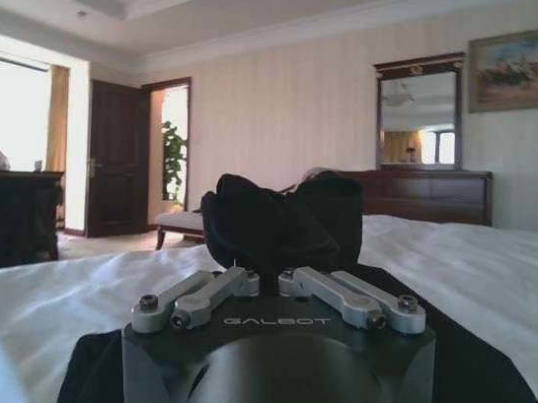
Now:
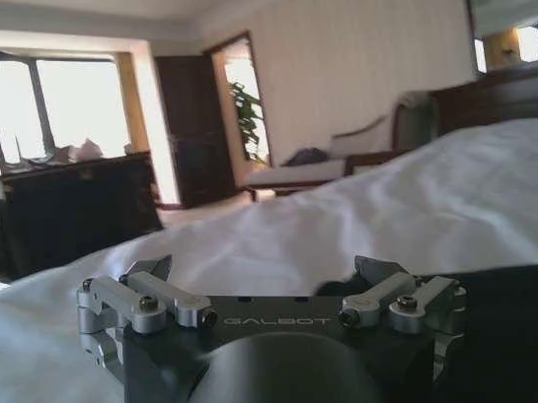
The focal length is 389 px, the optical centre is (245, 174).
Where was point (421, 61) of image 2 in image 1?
[335, 143]
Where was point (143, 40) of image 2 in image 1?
[84, 61]
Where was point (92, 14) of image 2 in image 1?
[37, 23]
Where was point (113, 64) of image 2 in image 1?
[47, 75]
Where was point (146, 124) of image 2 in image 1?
[68, 143]
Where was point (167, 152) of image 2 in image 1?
[83, 176]
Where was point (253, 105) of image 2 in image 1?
[182, 148]
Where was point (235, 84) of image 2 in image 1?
[168, 123]
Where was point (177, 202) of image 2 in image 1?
[82, 229]
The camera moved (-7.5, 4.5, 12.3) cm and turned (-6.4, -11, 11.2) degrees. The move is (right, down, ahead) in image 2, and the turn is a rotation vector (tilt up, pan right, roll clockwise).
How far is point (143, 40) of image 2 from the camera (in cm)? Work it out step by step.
Match in image 1: (84, 61)
Lens distortion: small
With the camera's turn undone = (84, 61) rotated by (6.4, 11, -11.2) degrees = (140, 47)
Shift in y = 47 − 40 = 7 px, too small to triangulate
Depth by eye ≈ 474.5 cm
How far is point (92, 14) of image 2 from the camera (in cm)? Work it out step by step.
Match in image 1: (37, 23)
Lens distortion: small
With the camera's turn undone = (37, 23) rotated by (6.4, 11, -11.2) degrees = (91, 22)
Shift in y = 22 − 14 = 8 px, too small to triangulate
Depth by eye ≈ 430.1 cm
